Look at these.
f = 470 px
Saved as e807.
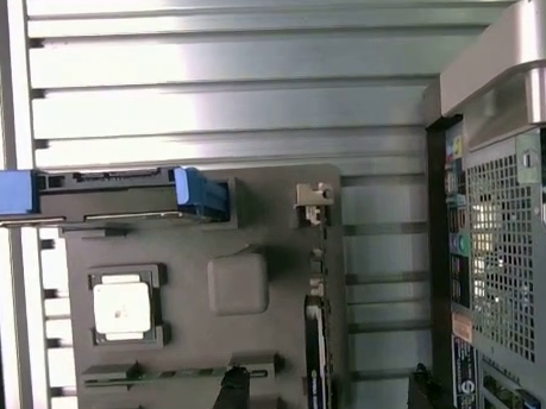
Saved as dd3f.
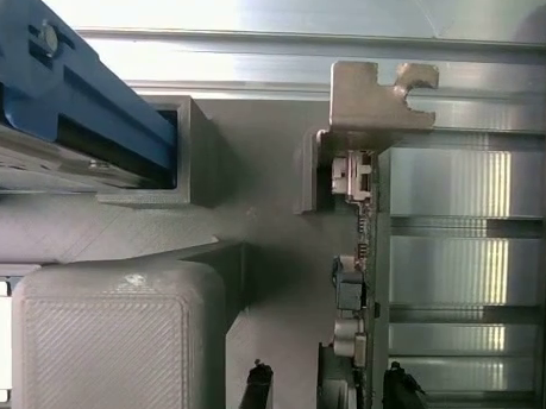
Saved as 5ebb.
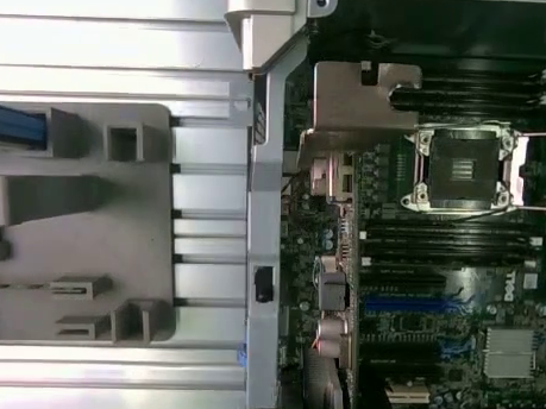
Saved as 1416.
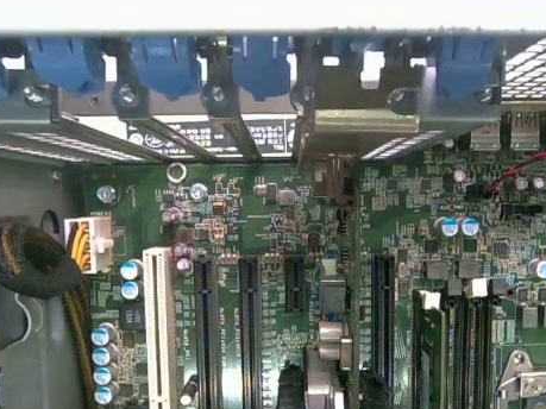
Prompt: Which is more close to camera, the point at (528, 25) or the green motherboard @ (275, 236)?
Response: the point at (528, 25)

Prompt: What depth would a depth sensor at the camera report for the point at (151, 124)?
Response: approximately 11.9 cm

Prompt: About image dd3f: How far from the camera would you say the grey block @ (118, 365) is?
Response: approximately 6.4 cm

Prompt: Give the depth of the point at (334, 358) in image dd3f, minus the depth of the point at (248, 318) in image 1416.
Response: -7.8 cm

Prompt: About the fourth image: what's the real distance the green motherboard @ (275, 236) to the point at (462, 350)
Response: approximately 10.4 cm

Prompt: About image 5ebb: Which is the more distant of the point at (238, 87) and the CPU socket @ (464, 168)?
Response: the CPU socket @ (464, 168)

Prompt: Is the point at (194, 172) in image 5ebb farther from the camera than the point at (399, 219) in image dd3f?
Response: yep

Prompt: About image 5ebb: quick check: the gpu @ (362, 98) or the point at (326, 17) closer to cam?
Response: the gpu @ (362, 98)

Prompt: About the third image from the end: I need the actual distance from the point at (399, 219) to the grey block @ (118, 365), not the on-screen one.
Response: approximately 16.6 cm

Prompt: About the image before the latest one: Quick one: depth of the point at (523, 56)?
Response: approximately 36.7 cm

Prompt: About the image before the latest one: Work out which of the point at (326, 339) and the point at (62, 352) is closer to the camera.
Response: the point at (326, 339)

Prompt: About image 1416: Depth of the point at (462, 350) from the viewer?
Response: approximately 21.1 cm

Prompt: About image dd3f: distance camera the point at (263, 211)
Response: approximately 20.5 cm

